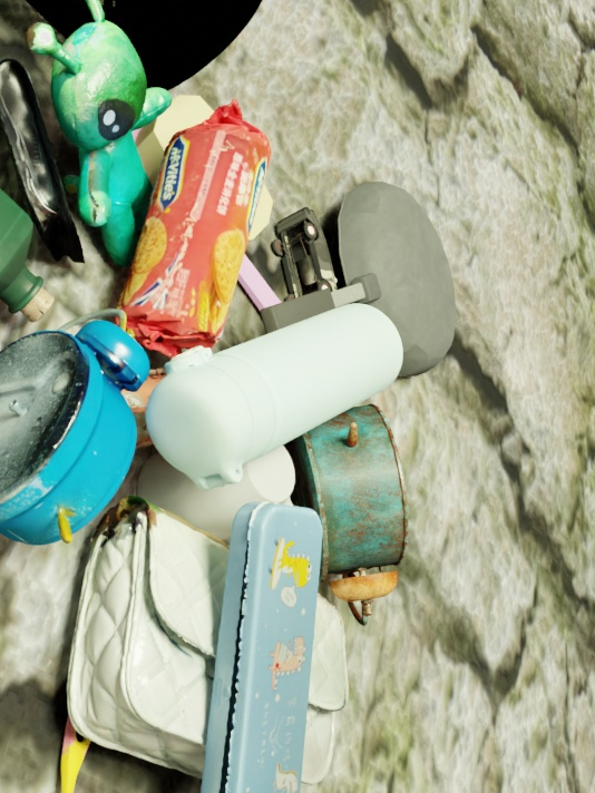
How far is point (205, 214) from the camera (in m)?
0.65
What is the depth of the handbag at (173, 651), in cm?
62.6
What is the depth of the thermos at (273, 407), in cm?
62.6
